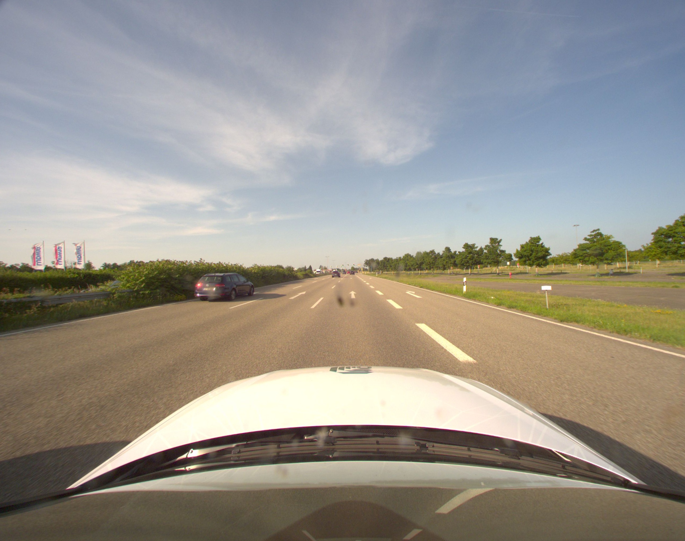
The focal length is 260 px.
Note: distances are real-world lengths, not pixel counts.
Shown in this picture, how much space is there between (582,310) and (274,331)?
404 inches

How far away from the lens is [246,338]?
19.5 ft

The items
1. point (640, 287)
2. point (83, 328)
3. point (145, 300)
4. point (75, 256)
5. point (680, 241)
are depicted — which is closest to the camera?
point (83, 328)

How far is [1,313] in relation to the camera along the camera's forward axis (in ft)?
24.0

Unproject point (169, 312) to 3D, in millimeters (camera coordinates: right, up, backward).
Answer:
(-6949, -1660, -10000)

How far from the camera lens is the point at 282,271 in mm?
38502

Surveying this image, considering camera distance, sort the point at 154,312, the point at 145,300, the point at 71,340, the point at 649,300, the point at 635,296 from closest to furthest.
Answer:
1. the point at 71,340
2. the point at 154,312
3. the point at 145,300
4. the point at 649,300
5. the point at 635,296

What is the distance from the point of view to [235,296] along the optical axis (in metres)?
14.1

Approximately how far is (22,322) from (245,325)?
6499mm

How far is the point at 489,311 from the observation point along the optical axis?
9151 millimetres

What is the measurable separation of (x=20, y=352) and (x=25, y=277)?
28.2 metres

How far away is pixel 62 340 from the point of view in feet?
19.7

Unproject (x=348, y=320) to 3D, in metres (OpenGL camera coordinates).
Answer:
(0.03, -1.57, -7.91)

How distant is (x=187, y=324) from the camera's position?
7627 millimetres

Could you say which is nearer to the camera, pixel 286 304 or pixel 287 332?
pixel 287 332

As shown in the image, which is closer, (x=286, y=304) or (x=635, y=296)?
(x=286, y=304)

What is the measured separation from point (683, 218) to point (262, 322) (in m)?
44.9

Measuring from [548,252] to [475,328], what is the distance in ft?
165

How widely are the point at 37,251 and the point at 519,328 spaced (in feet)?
184

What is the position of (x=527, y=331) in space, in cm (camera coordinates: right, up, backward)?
(438, -150, -625)

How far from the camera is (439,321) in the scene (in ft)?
24.1

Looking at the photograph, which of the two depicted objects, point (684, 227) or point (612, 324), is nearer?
point (612, 324)

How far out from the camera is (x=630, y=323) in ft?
20.8
